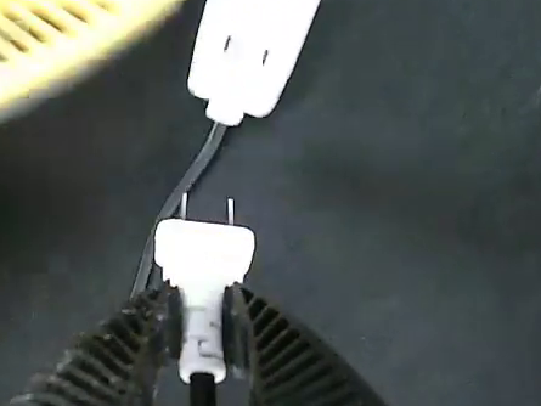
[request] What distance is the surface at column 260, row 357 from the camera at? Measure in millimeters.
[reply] It's about 106 mm away.
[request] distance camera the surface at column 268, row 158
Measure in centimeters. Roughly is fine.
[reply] 20 cm from the camera.
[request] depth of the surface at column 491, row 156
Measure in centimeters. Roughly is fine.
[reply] Somewhere near 20 cm.
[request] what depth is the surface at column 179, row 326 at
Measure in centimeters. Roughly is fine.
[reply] The surface at column 179, row 326 sits about 13 cm away.
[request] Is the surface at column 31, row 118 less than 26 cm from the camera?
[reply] Yes
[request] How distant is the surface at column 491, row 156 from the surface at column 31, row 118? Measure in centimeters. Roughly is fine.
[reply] It comes to 17 cm.
